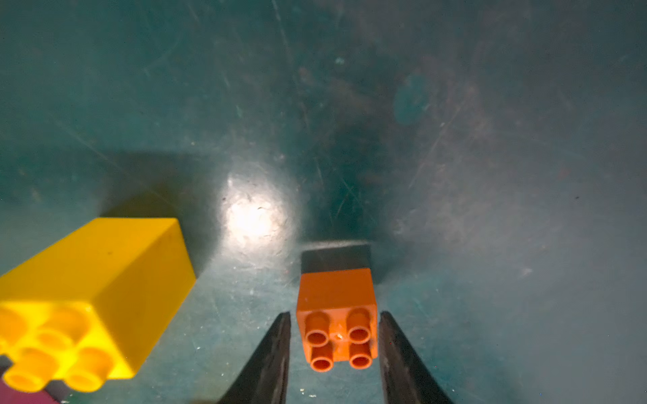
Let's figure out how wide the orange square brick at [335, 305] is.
2.9 centimetres
